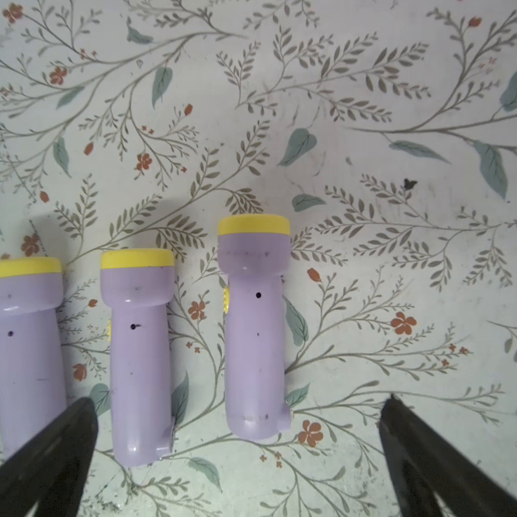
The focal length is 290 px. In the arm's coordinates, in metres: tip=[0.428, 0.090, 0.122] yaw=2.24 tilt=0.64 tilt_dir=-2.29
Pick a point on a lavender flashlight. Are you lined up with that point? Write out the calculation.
Lavender flashlight: at (255, 244)
Going straight down, the gripper lands at: (257, 369)
Gap right in the image ≈ 0.000 m
Gap up in the image ≈ 0.066 m
Image right, in the arm's axes = (cos(yaw), sin(yaw)) = (cos(2.24), sin(2.24)) = (-0.620, 0.784)
Image up, in the arm's axes = (-sin(yaw), cos(yaw)) = (-0.784, -0.620)
Move = gap right · image right + gap up · image up = 0.000 · (-0.620, 0.784) + 0.066 · (-0.784, -0.620) = (-0.052, -0.041) m
Target = tip + move = (0.428, 0.090) + (-0.052, -0.041) = (0.376, 0.049) m
Length of the move = √((-0.052)² + (-0.041)²) = 0.066 m
Lined up (within 0.02 m)? 0.066 ≥ 0.02, so no
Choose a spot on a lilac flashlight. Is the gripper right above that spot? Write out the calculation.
Lilac flashlight: at (22, 285)
Going straight down, the gripper lands at: (257, 369)
Gap right in the image ≈ -0.148 m
Gap up in the image ≈ 0.045 m
Image right, in the arm's axes = (cos(yaw), sin(yaw)) = (cos(2.24), sin(2.24)) = (-0.620, 0.784)
Image up, in the arm's axes = (-sin(yaw), cos(yaw)) = (-0.784, -0.620)
Move = gap right · image right + gap up · image up = -0.148 · (-0.620, 0.784) + 0.045 · (-0.784, -0.620) = (0.056, -0.144) m
Target = tip + move = (0.428, 0.090) + (0.056, -0.144) = (0.484, -0.054) m
Length of the move = √(0.056² + (-0.144)²) = 0.155 m
Lined up (within 0.02 m)? 0.155 ≥ 0.02, so no
